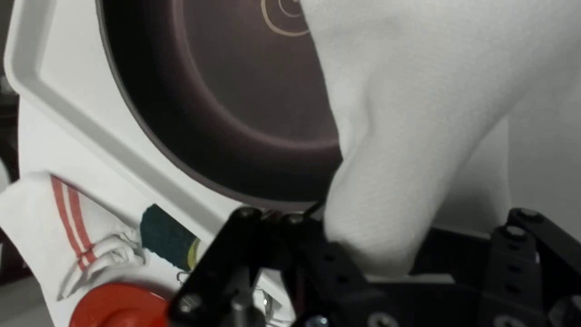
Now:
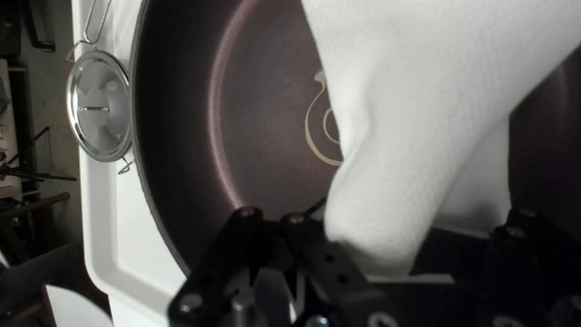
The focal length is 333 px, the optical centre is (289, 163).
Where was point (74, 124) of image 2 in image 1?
out of view
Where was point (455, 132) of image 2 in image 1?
moved
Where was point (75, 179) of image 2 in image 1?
out of view
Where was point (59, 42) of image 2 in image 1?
out of view
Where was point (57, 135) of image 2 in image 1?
out of view
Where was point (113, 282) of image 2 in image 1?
[28, 89]
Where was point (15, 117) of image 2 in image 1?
out of view
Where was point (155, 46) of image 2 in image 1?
out of view
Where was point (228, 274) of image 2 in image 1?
on the gripper
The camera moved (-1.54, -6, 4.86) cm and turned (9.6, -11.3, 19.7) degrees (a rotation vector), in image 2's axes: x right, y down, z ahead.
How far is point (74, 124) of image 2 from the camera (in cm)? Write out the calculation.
Match in image 1: out of view, so can't triangulate
Estimated depth: about 33.3 cm
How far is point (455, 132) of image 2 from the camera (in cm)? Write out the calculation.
Match in image 1: it moved, so can't triangulate
Estimated depth: about 10.1 cm
